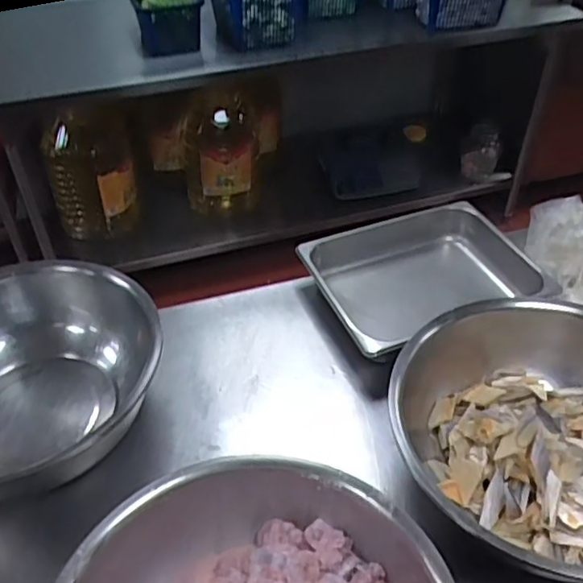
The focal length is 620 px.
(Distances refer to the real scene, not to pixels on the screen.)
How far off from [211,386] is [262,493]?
0.224 m

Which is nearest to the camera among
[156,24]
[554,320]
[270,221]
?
[554,320]

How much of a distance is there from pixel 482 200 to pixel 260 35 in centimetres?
154.5

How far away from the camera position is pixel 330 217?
1954 millimetres

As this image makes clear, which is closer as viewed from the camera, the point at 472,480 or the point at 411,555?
the point at 411,555

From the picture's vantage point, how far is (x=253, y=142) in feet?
5.325

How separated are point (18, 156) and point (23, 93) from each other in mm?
286

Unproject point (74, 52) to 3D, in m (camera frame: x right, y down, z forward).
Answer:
(-0.525, -0.577, 1.504)

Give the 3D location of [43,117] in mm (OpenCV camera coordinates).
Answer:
(-604, -423, 1518)

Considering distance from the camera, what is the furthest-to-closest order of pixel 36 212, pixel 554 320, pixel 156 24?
pixel 36 212 > pixel 156 24 > pixel 554 320

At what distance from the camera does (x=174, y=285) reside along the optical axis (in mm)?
1693

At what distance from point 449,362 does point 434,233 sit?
1.000 ft

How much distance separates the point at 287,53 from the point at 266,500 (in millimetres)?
840

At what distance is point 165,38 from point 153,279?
615 millimetres

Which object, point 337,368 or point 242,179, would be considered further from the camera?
point 242,179

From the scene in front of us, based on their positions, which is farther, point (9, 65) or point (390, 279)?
point (9, 65)

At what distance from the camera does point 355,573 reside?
612 millimetres

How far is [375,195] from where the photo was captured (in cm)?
205.7

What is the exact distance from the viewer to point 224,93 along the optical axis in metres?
1.427

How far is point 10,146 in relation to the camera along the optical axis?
143.5cm

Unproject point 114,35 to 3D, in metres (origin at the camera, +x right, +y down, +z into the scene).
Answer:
(-0.399, -0.578, 1.403)

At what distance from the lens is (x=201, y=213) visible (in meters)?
1.780

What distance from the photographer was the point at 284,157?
175.7 cm
